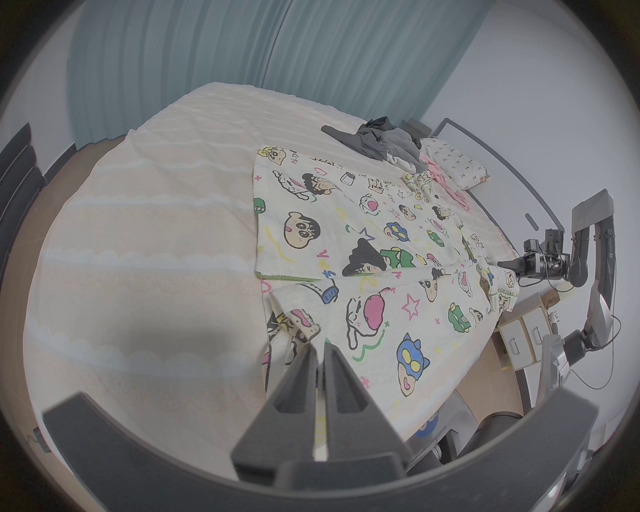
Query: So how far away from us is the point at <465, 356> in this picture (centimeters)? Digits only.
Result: 16.4
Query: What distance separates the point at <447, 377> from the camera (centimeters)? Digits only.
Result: 13.8
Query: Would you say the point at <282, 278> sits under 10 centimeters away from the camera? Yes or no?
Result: No.
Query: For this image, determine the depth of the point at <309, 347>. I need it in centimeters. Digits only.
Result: 8.1
